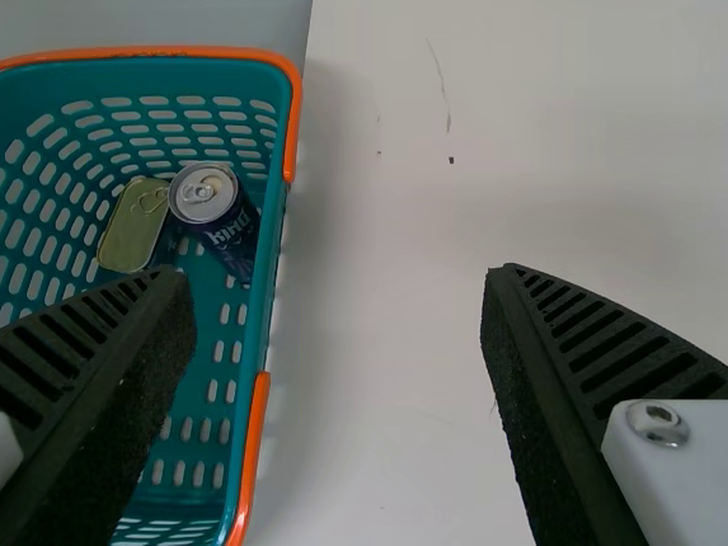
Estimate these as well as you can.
In terms of distance to the camera, between the flat tin seen at [132, 226] and the dark blue can seen at [226, 222] the larger belongs to the flat tin.
In the real world, the longest dimension of the flat tin seen at [132, 226] is about 10.1 cm.
The depth at the basket seen at [268, 234] is 31.1 cm.
